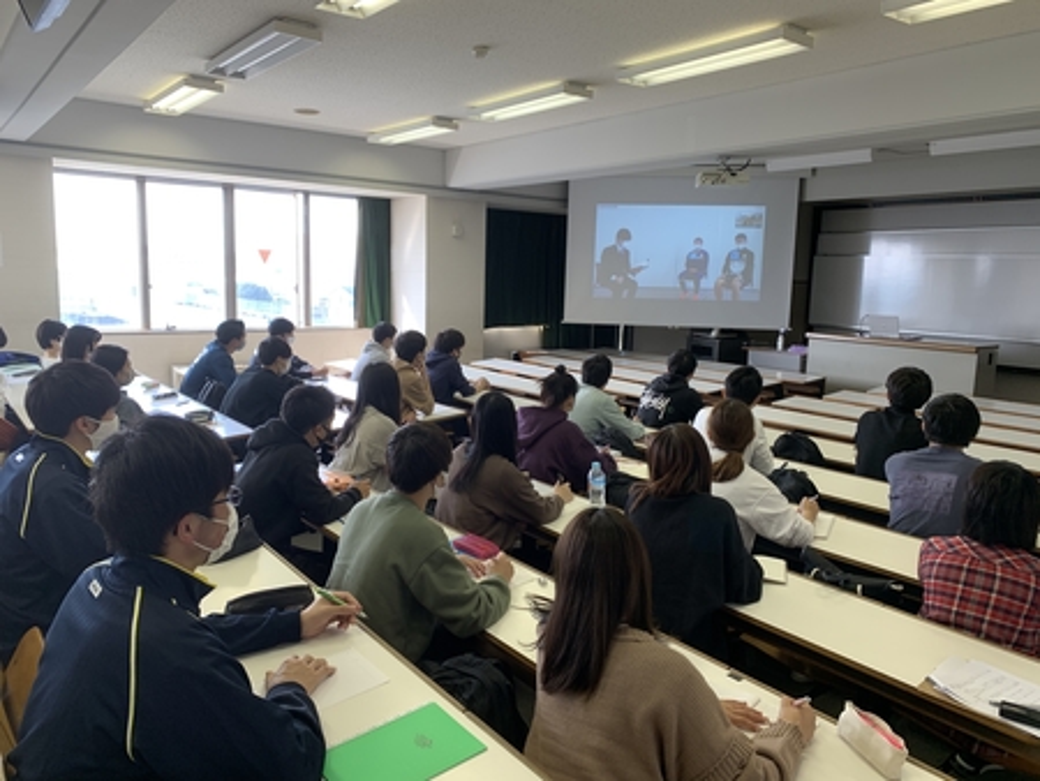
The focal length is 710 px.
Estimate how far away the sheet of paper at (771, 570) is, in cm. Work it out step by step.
Edge pixels: (757, 563), (786, 563)
Real span ≈ 9.8 cm
Span in the image = 786 − 757 = 29 px
Distance from the camera = focal length × real span / span in the image = 710 × 9.8 / 29 = 239.9 cm
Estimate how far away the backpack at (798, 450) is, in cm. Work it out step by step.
Edge pixels: (771, 448), (823, 457)
Real span ≈ 31.9 cm
Span in the image = √((823 − 771)² + (457 − 448)²) = 53 px
Distance from the camera = focal length × real span / span in the image = 710 × 31.9 / 53 = 427.3 cm
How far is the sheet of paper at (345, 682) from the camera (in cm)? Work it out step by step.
Edge pixels: (312, 698), (379, 670)
Real span ≈ 17.8 cm
Span in the image = √((379 − 312)² + (698 − 670)²) = 73 px
Distance from the camera = focal length × real span / span in the image = 710 × 17.8 / 73 = 173.1 cm
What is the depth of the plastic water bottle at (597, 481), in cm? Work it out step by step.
Edge pixels: (596, 461), (596, 506)
Real span ≈ 20.7 cm
Span in the image = 506 − 461 = 45 px
Distance from the camera = focal length × real span / span in the image = 710 × 20.7 / 45 = 326.6 cm
